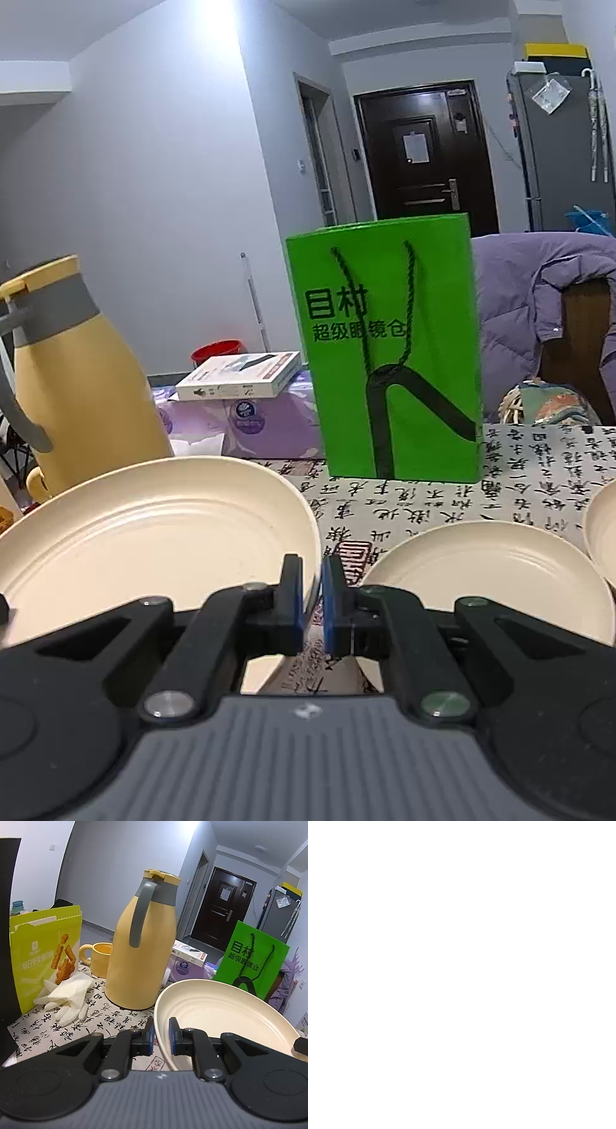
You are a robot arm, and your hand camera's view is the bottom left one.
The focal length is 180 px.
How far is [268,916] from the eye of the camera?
2429 millimetres

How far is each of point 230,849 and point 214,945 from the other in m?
2.790

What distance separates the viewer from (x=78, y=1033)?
316 millimetres

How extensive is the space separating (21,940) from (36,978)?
0.095 m

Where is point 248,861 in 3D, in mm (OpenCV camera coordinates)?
(2412, -3005, 3428)

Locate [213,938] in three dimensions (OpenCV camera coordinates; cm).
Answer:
(165.6, -102.1, 467.1)

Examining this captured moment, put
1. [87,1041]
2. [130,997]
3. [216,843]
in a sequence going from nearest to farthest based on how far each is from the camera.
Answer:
[87,1041] → [130,997] → [216,843]

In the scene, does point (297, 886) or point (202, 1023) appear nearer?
point (202, 1023)

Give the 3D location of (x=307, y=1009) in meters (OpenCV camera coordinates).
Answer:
(1.463, 0.321, 1.196)

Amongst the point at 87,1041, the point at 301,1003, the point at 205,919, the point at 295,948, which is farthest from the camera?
the point at 205,919

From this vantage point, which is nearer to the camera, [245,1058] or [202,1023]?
[245,1058]

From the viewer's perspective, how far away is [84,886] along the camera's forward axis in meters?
3.170

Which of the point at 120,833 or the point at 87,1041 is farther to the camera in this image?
the point at 120,833

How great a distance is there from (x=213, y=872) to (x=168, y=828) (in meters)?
2.414

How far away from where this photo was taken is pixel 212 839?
9.690ft

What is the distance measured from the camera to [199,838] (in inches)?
94.10

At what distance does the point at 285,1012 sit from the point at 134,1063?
206.6 centimetres

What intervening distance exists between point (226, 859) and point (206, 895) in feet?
4.105

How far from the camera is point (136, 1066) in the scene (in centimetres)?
29.1

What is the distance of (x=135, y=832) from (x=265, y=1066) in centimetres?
351.3

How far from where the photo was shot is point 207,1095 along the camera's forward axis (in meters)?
0.046

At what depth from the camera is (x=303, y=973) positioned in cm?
151.1

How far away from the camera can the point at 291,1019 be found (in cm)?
142.4
